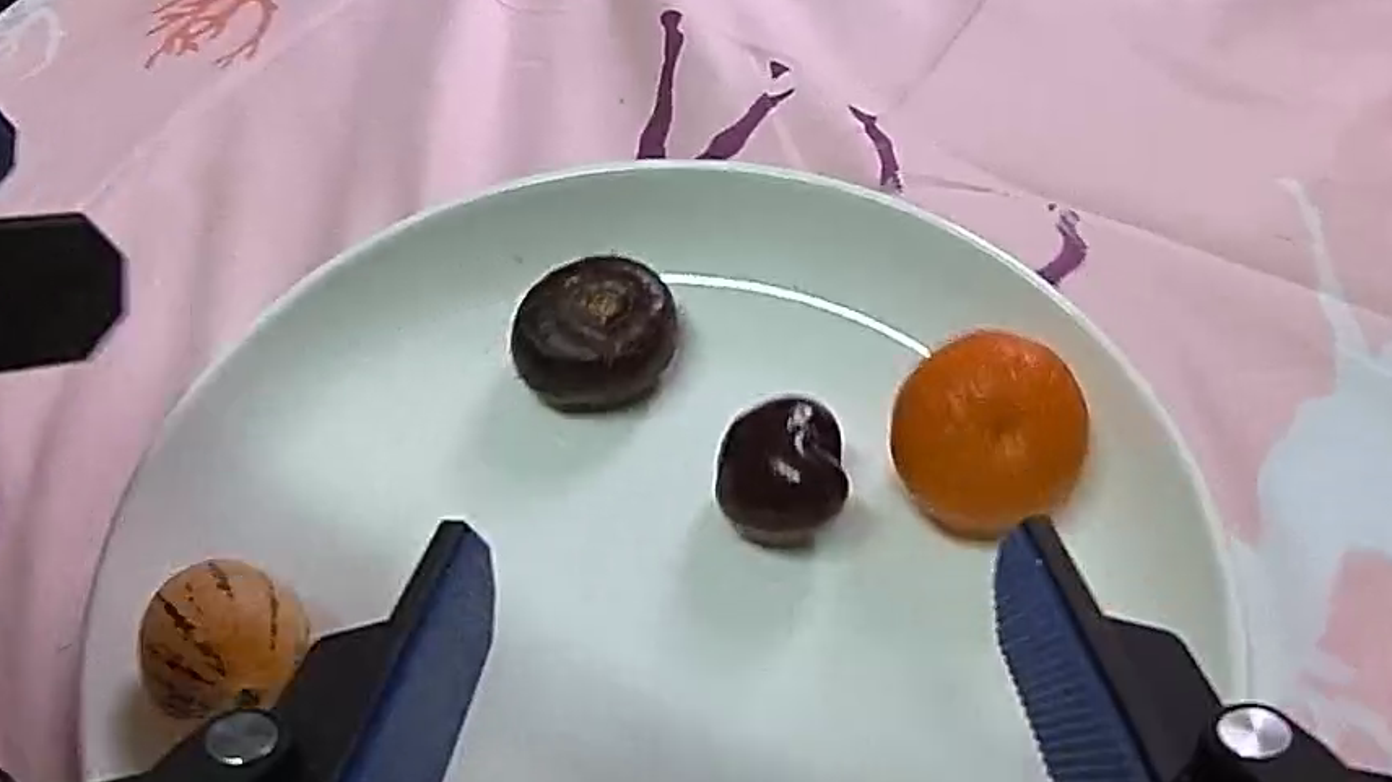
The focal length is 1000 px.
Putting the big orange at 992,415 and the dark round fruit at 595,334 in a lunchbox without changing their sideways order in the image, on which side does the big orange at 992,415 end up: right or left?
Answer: Right
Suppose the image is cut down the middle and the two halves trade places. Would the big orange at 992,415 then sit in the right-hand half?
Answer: No
